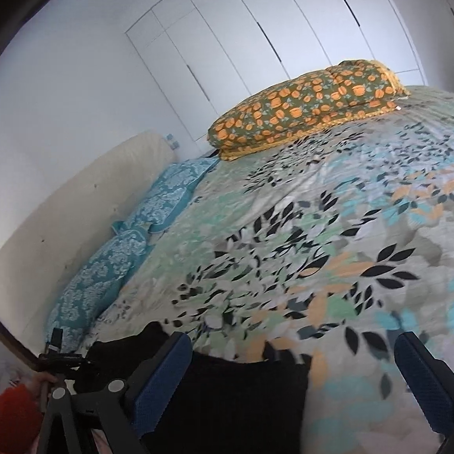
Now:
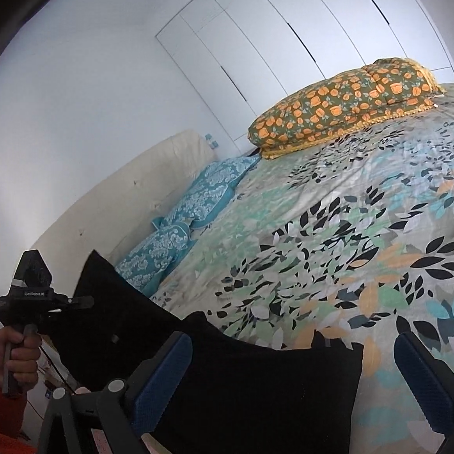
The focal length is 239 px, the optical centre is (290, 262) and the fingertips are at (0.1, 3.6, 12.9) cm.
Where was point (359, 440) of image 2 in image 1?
[310, 451]
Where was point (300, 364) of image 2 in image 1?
[255, 373]
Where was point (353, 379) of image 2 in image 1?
[303, 390]
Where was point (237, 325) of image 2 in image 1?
[192, 335]
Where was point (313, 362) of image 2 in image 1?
[267, 371]
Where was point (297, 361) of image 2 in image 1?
[252, 370]
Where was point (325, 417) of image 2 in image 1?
[277, 428]
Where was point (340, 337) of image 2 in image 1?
[289, 348]
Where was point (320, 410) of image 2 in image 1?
[271, 421]
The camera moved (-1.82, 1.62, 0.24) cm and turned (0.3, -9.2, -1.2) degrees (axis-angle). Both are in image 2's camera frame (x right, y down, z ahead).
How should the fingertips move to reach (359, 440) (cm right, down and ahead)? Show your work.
In image 1: (310, 451)
Lens distortion: too large to triangulate
Estimated depth ≈ 16.3 cm
Right of the camera ≈ 6.2 cm
Down from the camera ≈ 16.0 cm
Offset = (right, down, depth) − fingertips = (6.2, 16.0, 16.3) − (0.1, 3.6, 12.9) = (6.1, 12.4, 3.4) cm
Would the fingertips close on that exact spot? no
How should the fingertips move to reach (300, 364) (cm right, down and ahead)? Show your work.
In image 1: (255, 373)
Lens distortion: too large to triangulate
Estimated depth ≈ 24.0 cm
Right of the camera ≈ 1.1 cm
Down from the camera ≈ 10.9 cm
Offset = (right, down, depth) − fingertips = (1.1, 10.9, 24.0) − (0.1, 3.6, 12.9) = (1.0, 7.3, 11.1) cm
Would the fingertips close on that exact spot? no
